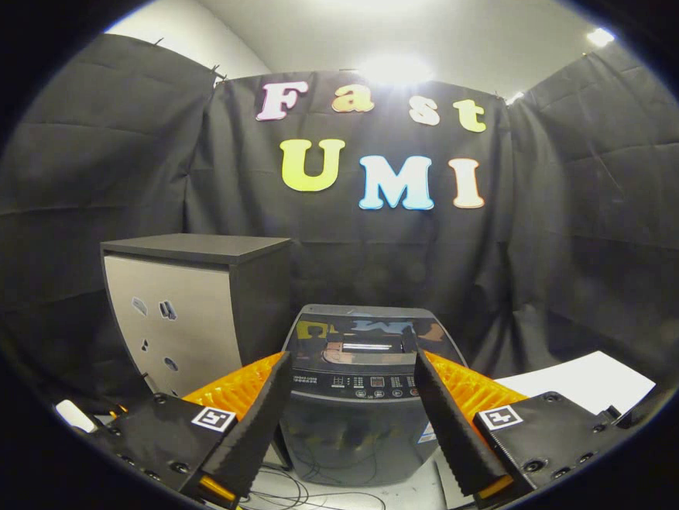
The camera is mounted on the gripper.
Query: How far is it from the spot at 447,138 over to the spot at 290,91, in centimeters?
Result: 94cm
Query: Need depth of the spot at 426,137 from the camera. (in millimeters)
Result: 1151mm
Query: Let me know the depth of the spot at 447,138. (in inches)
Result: 45in
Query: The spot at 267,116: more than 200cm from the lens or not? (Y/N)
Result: N
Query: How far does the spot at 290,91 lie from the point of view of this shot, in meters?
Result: 1.16m
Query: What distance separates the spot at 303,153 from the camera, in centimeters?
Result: 119cm
